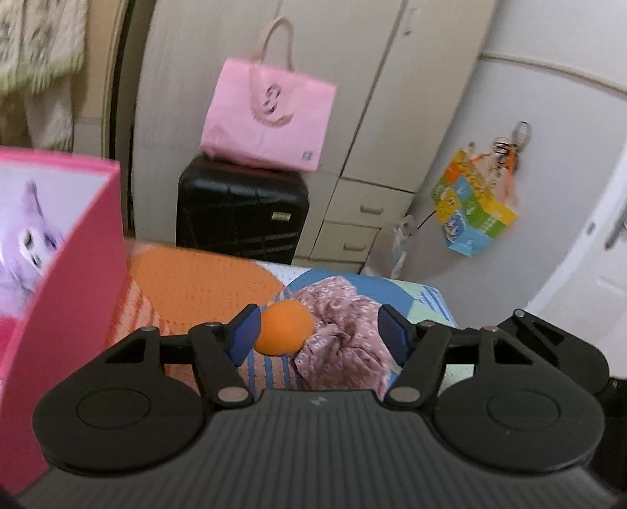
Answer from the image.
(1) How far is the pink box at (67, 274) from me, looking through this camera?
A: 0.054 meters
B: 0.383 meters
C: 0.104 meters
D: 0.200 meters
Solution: C
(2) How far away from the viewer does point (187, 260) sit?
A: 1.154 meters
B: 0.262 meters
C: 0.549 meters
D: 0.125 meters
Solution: B
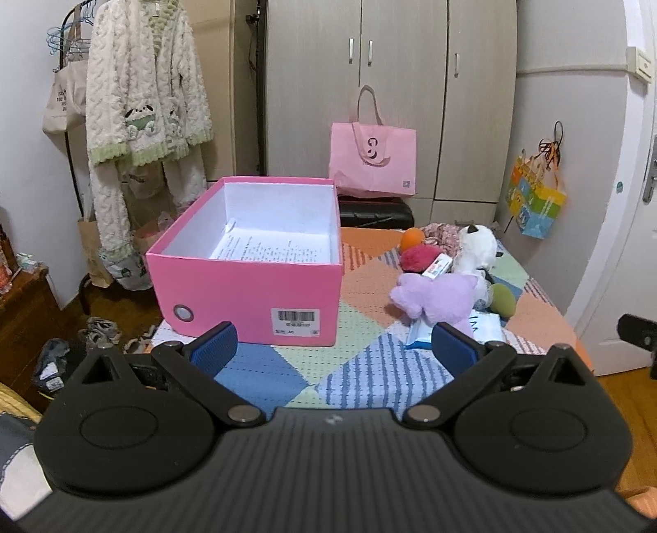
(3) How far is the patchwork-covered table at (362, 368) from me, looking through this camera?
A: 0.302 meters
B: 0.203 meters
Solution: A
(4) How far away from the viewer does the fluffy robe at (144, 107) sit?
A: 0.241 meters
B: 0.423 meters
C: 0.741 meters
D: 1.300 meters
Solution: C
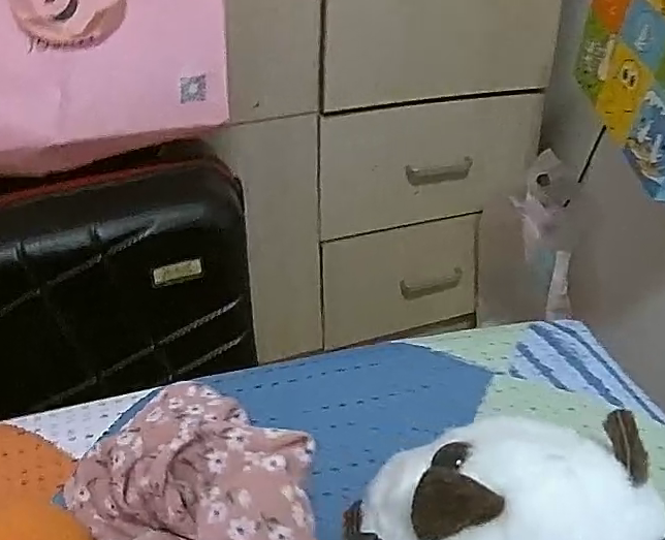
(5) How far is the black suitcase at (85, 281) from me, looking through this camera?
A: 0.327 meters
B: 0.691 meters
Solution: B
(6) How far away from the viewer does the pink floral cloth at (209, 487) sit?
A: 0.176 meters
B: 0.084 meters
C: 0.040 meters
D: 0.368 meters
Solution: A
